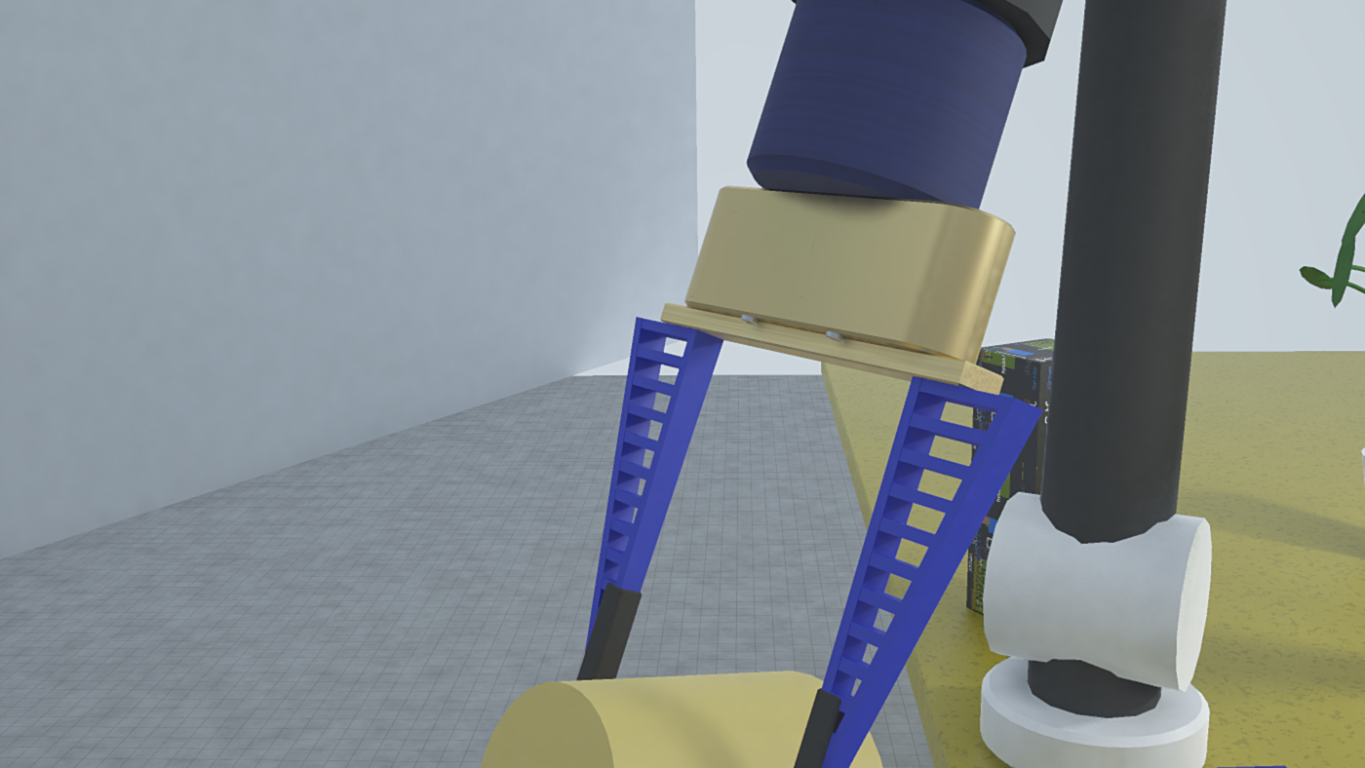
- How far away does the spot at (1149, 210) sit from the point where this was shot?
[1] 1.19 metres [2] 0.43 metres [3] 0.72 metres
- 3
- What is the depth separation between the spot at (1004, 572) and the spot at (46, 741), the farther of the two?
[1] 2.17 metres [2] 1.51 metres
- 2
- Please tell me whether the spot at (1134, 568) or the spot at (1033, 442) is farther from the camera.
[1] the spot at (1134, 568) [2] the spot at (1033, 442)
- 2
